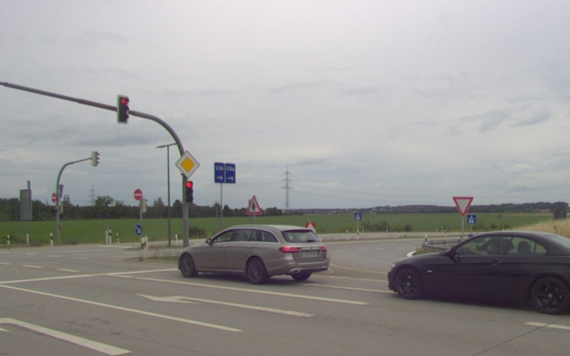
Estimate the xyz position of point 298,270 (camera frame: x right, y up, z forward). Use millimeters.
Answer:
(341, -2218, 13052)

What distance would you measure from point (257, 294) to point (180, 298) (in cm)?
164

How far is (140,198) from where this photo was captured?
1434 inches

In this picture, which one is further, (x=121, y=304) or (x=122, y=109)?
(x=122, y=109)

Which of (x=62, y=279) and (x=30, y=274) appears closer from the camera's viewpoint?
(x=62, y=279)

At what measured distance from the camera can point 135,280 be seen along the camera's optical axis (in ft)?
49.2

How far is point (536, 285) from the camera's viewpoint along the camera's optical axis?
28.5 feet

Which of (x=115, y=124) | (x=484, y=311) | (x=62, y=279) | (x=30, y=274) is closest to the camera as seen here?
(x=484, y=311)

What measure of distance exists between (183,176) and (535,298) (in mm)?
16490

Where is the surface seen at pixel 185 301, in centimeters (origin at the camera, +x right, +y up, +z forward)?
(-194, -238, 1054)

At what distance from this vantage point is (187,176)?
22.9m

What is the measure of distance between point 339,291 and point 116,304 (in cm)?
473

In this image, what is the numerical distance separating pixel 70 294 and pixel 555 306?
383 inches

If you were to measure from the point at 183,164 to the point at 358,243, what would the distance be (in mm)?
33927

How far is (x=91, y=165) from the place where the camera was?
39.6 meters

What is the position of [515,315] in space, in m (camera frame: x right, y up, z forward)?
(3.82, -2.21, 8.56)

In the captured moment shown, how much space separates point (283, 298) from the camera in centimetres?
1086

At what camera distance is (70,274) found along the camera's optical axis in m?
17.6

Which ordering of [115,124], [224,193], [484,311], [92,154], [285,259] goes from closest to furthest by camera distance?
[484,311] → [285,259] → [115,124] → [224,193] → [92,154]

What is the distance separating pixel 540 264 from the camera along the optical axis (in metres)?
8.69

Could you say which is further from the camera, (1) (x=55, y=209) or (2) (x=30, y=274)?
(1) (x=55, y=209)

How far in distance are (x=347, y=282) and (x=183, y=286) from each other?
14.1ft

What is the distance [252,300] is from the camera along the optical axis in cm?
1038
